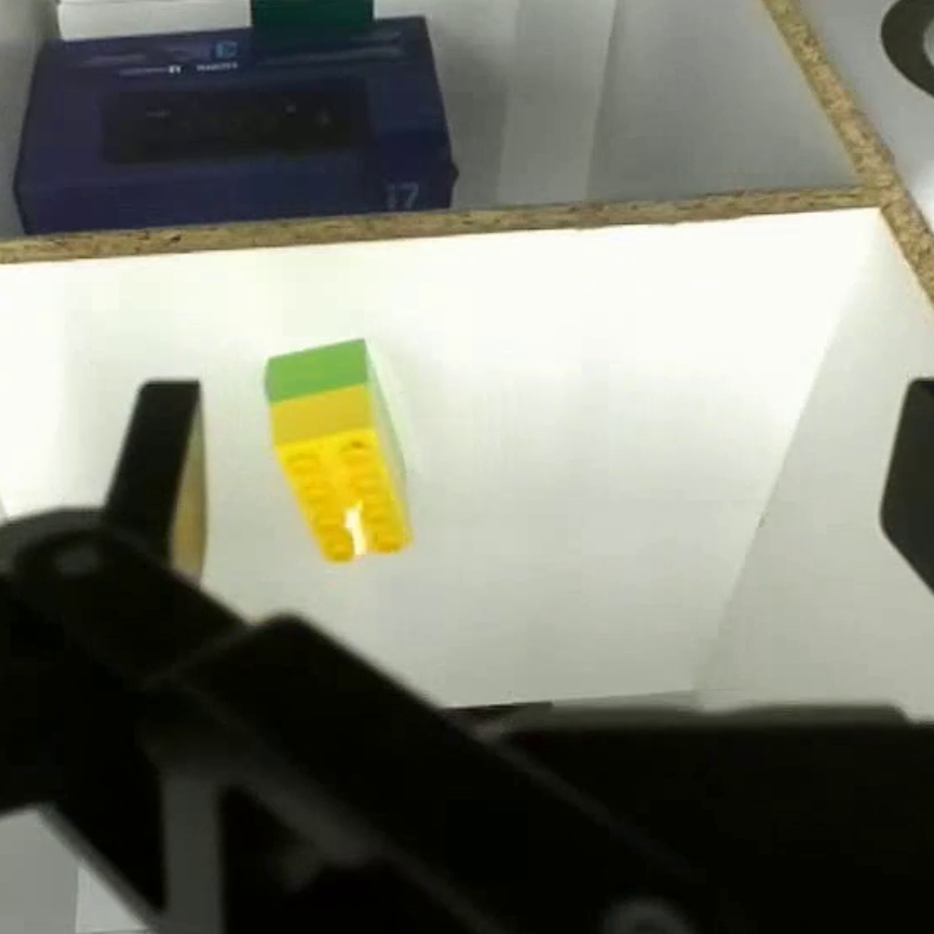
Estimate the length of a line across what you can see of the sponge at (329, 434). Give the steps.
Physical size ≈ 6.6 cm
Opposite edges: (310, 349), (357, 557)
Size in the image = √((357 - 310)² + (557 - 349)²) = 213 px
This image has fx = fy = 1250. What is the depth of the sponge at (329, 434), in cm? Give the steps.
Distance = focal length · physical size / size in the image = 1250 · 6.6 / 213 = 38.7 cm
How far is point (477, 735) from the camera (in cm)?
8.4
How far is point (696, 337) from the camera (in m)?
0.403
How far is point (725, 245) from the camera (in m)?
0.376
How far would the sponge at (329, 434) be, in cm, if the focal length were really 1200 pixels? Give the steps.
Distance = focal length · physical size / size in the image = 1200 · 6.6 / 213 = 37.2 cm
